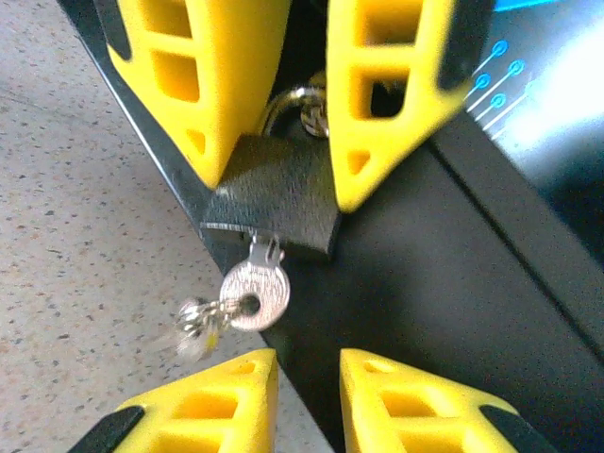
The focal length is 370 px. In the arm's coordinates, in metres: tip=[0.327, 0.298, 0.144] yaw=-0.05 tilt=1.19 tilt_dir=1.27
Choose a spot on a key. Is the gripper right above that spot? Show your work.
Key: pixel (259, 277)
Going straight down, the gripper lands at: (169, 440)
Offset right in the picture ≈ -0.015 m, after correcting for the viewing angle (in raw pixels, the point is right of the landing spot)
Offset up in the picture ≈ 0.021 m
Picture right, in the arm's axes = (cos(yaw), sin(yaw)) = (cos(-0.05), sin(-0.05)) = (0.999, -0.050)
Picture up, in the arm's axes = (-sin(yaw), cos(yaw)) = (0.050, 0.999)
Move = offset right × picture right + offset up × picture up = -0.015 × (0.999, -0.050) + 0.021 × (0.050, 0.999) = (-0.014, 0.022) m
Goal = tip + move = (0.327, 0.298) + (-0.014, 0.022) = (0.313, 0.320) m
Distance to move = √((-0.014)² + 0.022²) = 0.026 m
Lined up (within 0.02 m)? 0.026 ≥ 0.02, so no
